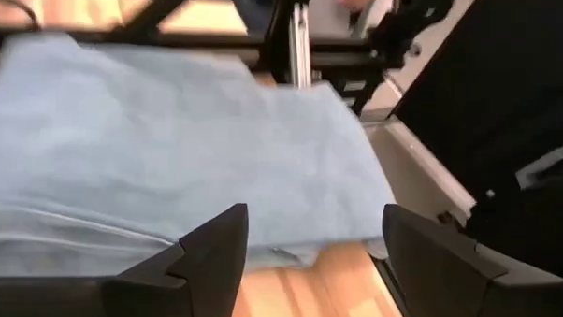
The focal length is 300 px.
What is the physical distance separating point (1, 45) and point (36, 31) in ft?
0.108

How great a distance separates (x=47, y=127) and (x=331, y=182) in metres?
0.246

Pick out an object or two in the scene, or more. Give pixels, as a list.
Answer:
- trousers (165, 152)

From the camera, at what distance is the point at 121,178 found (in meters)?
0.236

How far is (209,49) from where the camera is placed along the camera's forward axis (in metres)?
0.416

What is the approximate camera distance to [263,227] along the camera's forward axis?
26.6 centimetres

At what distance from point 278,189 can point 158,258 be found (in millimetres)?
226

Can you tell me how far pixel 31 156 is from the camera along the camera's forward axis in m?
0.220

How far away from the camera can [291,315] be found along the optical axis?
0.907ft

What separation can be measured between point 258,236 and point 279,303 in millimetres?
74

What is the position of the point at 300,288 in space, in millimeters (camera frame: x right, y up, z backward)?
(19, -128, -295)

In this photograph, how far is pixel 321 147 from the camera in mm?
328

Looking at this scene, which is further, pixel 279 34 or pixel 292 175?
pixel 279 34

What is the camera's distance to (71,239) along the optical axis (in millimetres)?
209

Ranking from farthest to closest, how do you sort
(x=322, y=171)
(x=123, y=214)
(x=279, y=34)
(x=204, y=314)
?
(x=279, y=34) > (x=322, y=171) > (x=123, y=214) > (x=204, y=314)

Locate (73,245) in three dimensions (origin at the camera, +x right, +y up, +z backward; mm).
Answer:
(-146, -61, -213)

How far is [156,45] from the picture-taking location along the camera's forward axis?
36.9cm

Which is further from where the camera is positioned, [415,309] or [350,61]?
[350,61]
